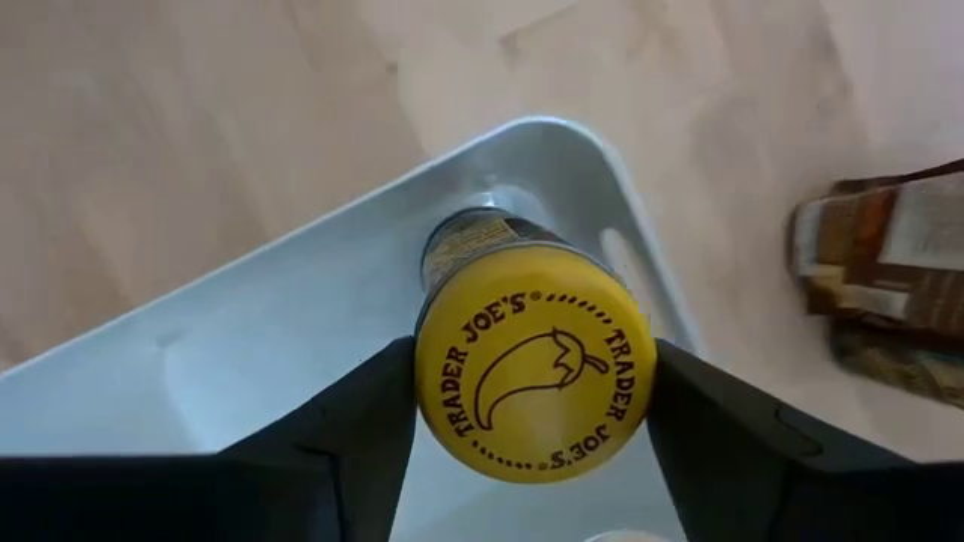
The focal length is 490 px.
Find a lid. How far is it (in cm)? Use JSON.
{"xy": [536, 348], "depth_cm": 9.0}
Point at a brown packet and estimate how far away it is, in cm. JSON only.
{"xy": [875, 243], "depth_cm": 18.2}
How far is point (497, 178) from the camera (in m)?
0.209
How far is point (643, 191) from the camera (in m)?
0.215
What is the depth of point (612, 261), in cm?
21.6
